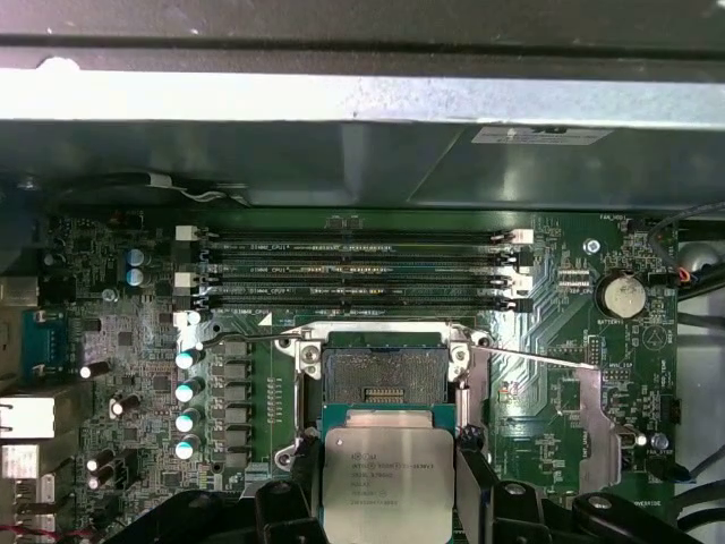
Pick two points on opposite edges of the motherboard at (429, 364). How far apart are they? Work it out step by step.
Real span ≈ 30.6 cm
Edges: (24, 375), (674, 358)
Span in the image = √((674 - 24)² + (375 - 358)²) = 650 px
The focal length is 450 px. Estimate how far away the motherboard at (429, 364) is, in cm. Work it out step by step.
Depth = focal length · real span / span in the image = 450 · 30.6 / 650 = 21.2 cm
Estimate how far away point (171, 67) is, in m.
0.061
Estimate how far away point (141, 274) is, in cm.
20.3
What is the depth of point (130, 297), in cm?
21.1
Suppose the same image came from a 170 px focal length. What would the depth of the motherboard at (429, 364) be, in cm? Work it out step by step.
Depth = focal length · real span / span in the image = 170 · 30.6 / 650 = 8.0 cm
